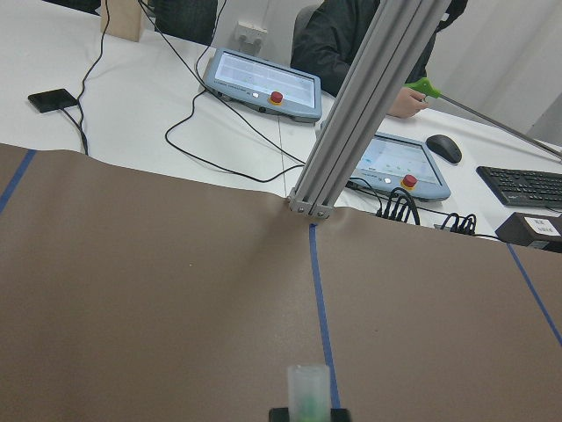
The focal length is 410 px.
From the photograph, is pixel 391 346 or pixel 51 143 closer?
pixel 391 346

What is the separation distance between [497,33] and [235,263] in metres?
2.400

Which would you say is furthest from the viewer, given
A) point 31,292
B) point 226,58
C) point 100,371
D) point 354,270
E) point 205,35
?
point 205,35

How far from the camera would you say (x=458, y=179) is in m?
1.077

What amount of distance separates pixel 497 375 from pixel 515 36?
224.8 centimetres

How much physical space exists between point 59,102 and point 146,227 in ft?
1.419

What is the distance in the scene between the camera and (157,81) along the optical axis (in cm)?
95.6

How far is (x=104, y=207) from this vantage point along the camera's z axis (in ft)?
1.716

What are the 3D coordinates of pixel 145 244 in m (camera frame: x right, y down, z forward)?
(-0.168, 0.040, 0.505)

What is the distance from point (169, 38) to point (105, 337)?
3.075 feet

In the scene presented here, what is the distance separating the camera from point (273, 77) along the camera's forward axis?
3.555ft

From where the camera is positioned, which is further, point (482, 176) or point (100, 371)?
point (482, 176)

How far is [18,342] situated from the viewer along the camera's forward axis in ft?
1.261

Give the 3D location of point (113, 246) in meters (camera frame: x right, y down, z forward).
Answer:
(-0.201, 0.041, 0.489)

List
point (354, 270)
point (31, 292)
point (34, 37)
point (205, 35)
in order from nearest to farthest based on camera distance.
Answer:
1. point (31, 292)
2. point (354, 270)
3. point (34, 37)
4. point (205, 35)

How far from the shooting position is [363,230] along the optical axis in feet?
2.138

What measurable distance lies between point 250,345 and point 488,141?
117.2cm

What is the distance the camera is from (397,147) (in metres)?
1.036

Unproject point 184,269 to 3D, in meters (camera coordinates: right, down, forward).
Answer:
(-0.118, 0.069, 0.498)

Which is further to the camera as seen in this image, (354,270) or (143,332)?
(354,270)

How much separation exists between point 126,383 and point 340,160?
370mm

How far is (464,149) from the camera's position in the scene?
1210mm

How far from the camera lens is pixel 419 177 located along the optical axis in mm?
966
